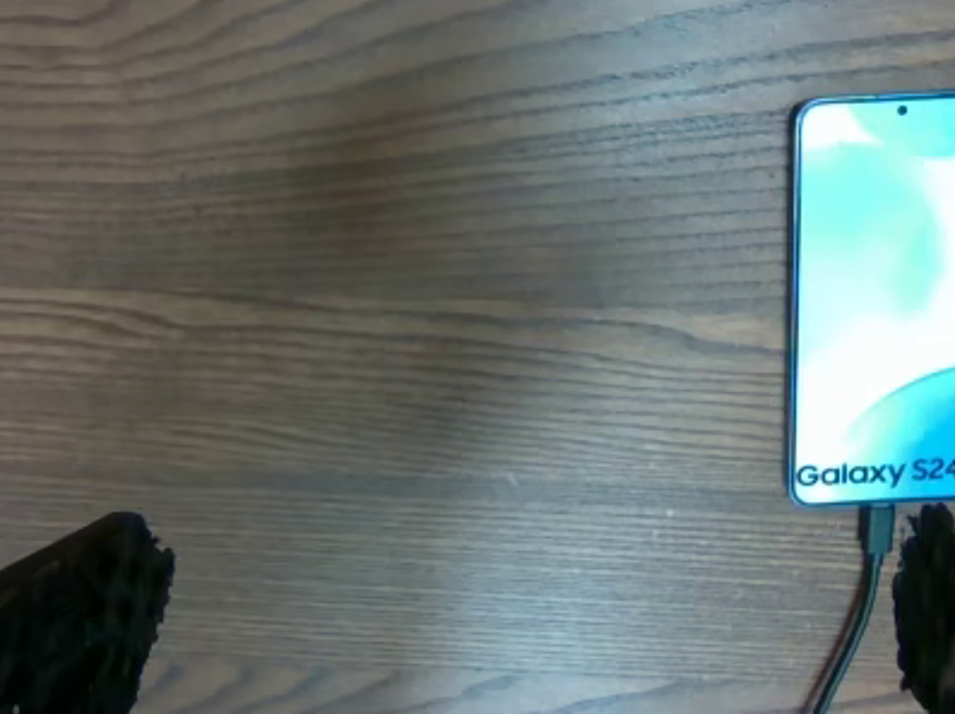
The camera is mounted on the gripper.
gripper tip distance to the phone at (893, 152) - 9.3 inches
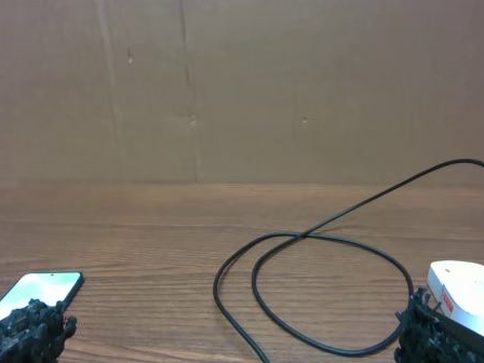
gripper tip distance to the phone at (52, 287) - 14.6 inches
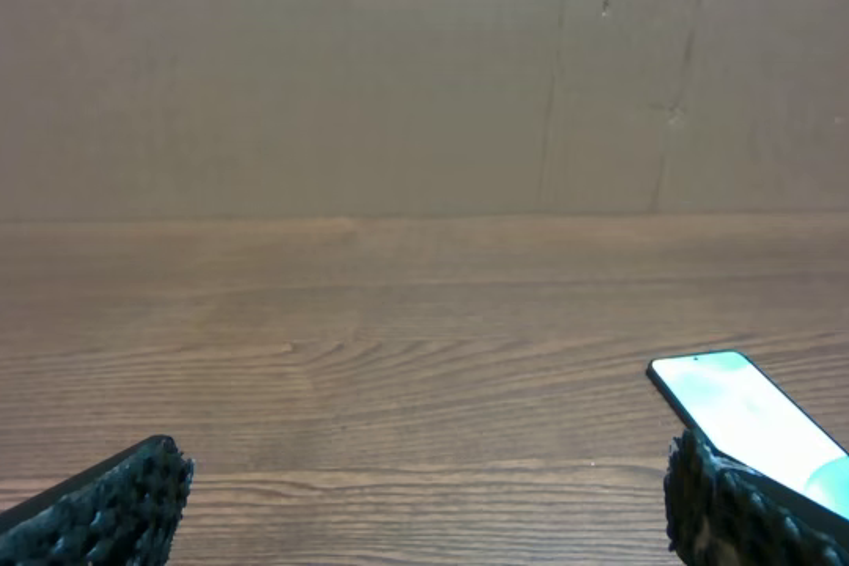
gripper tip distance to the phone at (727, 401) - 12.2 inches
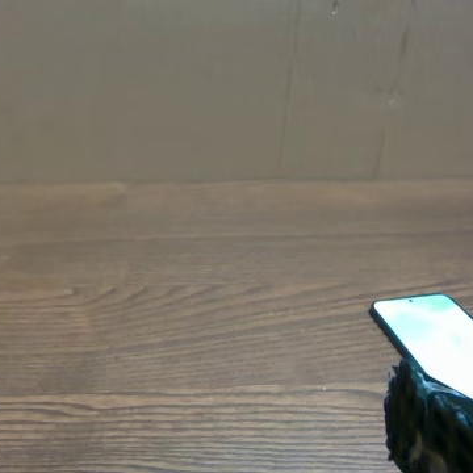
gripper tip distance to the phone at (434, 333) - 12.3 inches
